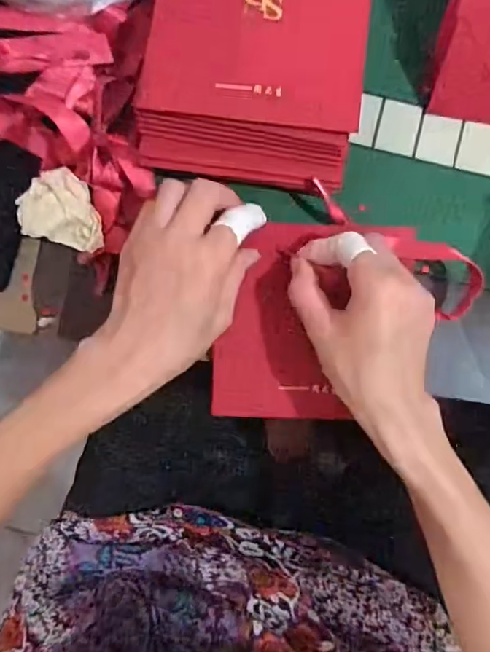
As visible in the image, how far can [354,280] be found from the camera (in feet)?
1.08

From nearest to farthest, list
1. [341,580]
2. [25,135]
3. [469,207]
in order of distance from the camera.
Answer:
[25,135] → [469,207] → [341,580]

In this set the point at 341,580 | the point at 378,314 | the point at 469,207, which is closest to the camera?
the point at 378,314

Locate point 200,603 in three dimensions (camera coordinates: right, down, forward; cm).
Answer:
(-3.5, 21.7, 43.2)

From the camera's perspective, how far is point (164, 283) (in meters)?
0.31

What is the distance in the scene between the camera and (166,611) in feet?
1.39

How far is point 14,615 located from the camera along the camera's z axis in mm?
492

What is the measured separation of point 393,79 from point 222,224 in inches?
7.94

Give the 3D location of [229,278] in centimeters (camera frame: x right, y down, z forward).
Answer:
(-1.0, -3.1, 34.2)

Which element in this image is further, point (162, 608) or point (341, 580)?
point (341, 580)

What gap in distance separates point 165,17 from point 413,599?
0.50m

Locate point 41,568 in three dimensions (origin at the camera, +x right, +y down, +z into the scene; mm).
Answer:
(-180, 215, 492)

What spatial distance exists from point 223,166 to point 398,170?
0.13 m

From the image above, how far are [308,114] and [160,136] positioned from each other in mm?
102

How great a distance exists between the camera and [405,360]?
12.82 inches

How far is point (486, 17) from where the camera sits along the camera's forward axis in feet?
1.18

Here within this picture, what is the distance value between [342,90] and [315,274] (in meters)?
0.13

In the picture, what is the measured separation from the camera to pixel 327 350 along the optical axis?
334 millimetres

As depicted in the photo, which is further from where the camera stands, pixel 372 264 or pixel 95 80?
pixel 95 80

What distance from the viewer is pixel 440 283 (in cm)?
39.4

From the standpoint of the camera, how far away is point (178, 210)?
1.052ft

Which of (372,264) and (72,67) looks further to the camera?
(72,67)

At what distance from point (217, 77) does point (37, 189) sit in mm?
145
